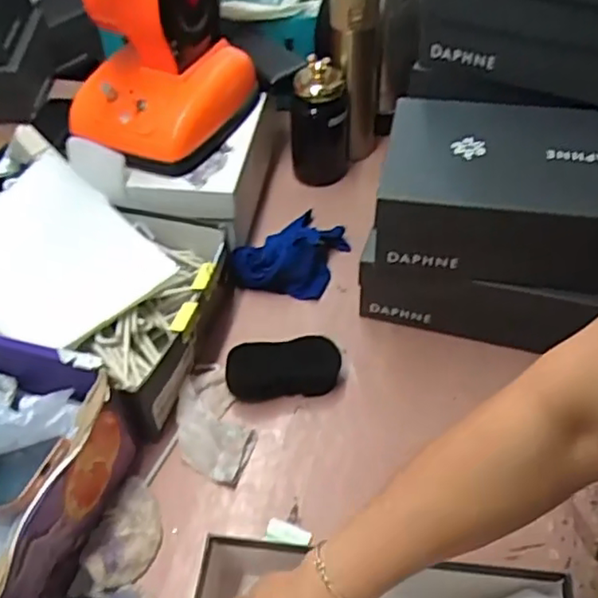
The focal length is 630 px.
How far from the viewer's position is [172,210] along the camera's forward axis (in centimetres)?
78.1

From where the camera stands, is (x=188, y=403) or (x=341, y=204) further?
(x=341, y=204)

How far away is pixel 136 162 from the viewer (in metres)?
0.779

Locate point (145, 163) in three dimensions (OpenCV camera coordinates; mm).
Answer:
(-183, -157, 778)

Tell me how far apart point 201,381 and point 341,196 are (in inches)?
15.04

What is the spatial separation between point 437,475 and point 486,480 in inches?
1.16

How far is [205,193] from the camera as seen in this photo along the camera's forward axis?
2.527 feet

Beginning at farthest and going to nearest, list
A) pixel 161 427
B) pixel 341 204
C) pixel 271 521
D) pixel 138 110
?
pixel 341 204 > pixel 138 110 > pixel 161 427 > pixel 271 521

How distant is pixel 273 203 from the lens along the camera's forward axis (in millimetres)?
934

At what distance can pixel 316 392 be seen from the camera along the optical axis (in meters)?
0.693

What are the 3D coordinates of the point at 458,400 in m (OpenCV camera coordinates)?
(0.174, 0.112, 0.679)

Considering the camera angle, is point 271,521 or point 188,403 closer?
point 271,521

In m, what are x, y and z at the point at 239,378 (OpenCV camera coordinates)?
(-0.065, 0.088, 0.680)

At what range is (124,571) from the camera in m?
0.555

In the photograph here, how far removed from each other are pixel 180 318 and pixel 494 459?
1.279 feet

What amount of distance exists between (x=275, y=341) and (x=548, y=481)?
0.406m

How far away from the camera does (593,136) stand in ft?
2.199

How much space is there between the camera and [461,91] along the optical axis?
2.449 feet

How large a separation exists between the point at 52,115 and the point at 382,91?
529 mm

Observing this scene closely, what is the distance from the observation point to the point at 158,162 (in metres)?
0.779

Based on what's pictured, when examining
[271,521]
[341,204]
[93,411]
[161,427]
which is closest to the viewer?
[93,411]

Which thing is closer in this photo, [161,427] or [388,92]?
[161,427]

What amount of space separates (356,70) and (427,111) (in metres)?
0.236
